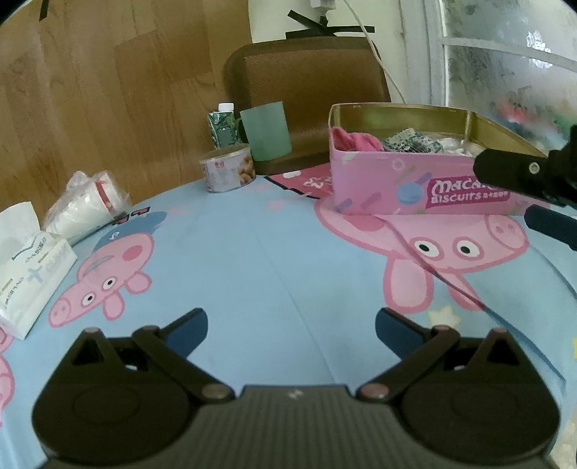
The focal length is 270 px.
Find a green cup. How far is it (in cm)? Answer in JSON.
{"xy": [267, 130], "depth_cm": 42.9}
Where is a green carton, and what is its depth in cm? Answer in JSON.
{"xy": [222, 125], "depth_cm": 40.6}
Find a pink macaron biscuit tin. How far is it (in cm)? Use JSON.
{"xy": [382, 180], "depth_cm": 24.3}
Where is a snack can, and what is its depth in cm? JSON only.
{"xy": [227, 168], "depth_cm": 36.0}
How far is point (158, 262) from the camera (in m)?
0.26
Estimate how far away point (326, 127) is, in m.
0.52
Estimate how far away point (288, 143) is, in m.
0.46
